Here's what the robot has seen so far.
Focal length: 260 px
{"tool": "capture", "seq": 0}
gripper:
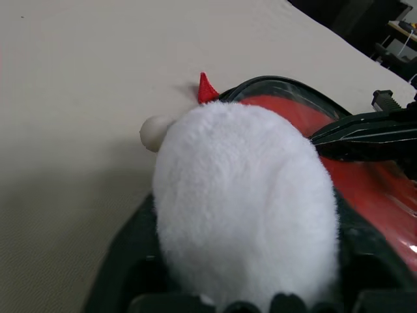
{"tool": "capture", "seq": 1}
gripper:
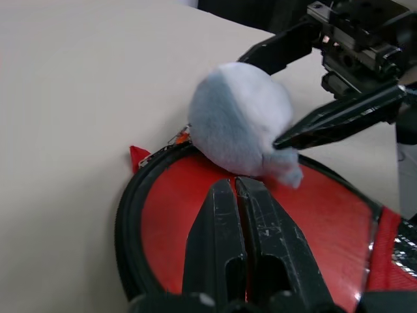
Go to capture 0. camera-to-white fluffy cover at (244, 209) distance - 2.3 in
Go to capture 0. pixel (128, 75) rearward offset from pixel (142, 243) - 4.4 in
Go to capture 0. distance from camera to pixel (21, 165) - 4.2 in
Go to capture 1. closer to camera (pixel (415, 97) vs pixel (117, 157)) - pixel (415, 97)
